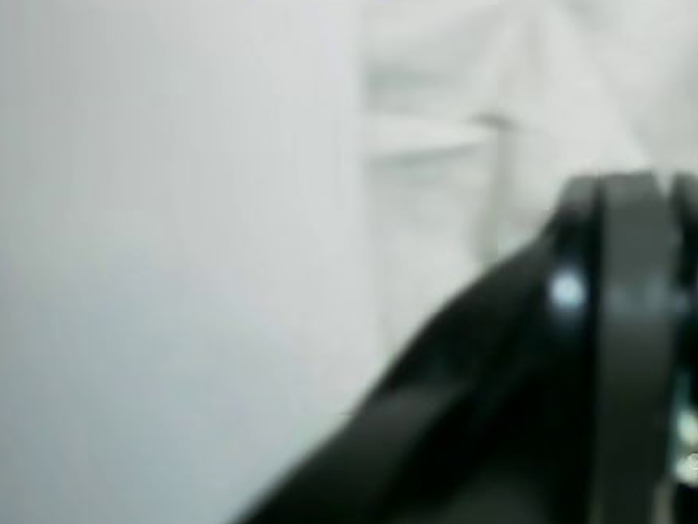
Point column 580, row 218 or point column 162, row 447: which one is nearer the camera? That's point column 580, row 218.
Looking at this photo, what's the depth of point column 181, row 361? Depth: 23.6 centimetres.
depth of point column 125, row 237 It's about 24.6 centimetres away.
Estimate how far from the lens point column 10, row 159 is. Somewhere near 26.4 centimetres.
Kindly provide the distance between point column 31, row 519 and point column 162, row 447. Roughly 4.3 centimetres.
